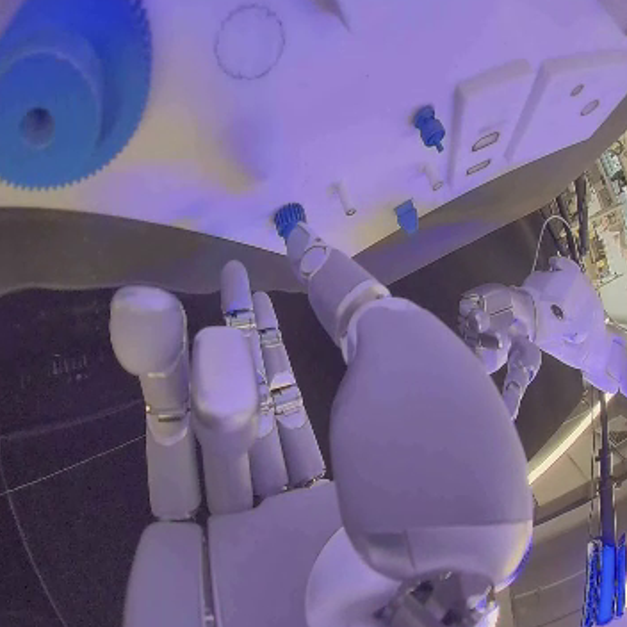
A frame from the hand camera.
Input: Which one is more distant from the lens: point (376, 211) or point (293, 104)?
Output: point (376, 211)
Input: I want to know how far point (250, 218) is from the camera.
Output: 153 mm
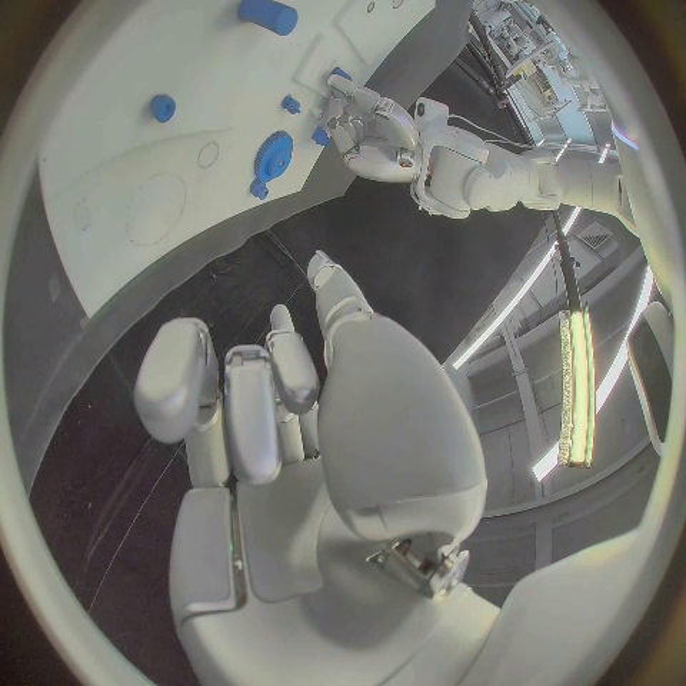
Input: Which one is more distant from the lens: point (223, 286) or point (229, 205)?
Output: point (223, 286)
Input: I want to know how far point (263, 205) is from the camera.
Output: 290 mm
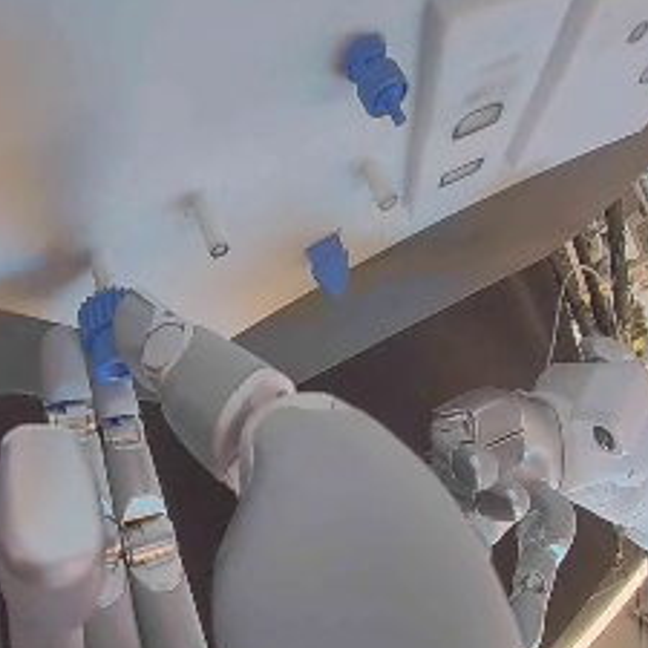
Input: Which one is more distant from the lens: point (321, 165) or point (260, 90)?
Output: point (321, 165)
Input: I want to know how far point (165, 119) is from the camera.
Output: 97 mm
